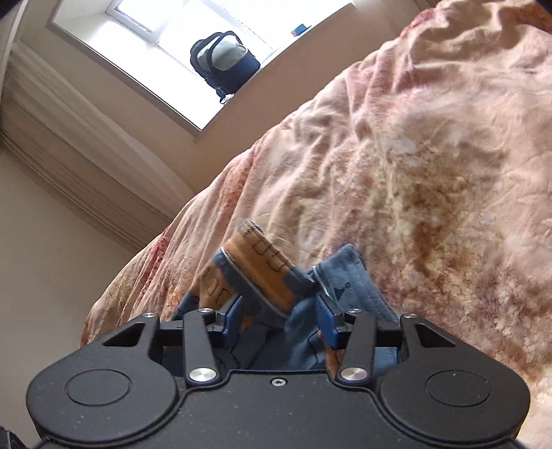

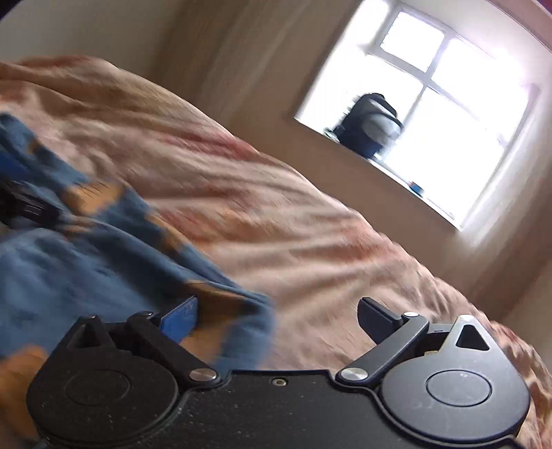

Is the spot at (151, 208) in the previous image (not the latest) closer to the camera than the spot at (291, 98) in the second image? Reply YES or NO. NO
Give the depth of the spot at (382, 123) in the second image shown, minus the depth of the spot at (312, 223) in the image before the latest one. 116 cm
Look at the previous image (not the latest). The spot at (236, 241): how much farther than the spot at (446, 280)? approx. 7 cm
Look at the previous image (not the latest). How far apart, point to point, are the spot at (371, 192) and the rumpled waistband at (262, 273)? approx. 9 cm
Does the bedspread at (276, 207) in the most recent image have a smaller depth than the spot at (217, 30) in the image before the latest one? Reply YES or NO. YES
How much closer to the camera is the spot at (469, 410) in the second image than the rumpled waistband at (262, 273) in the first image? 14 cm
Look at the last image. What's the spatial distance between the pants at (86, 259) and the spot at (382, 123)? approx. 161 cm
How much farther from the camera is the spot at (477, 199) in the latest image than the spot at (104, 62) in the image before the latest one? 53 cm
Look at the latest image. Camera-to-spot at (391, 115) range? approx. 136 cm
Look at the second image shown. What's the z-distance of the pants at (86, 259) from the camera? approx. 14 cm
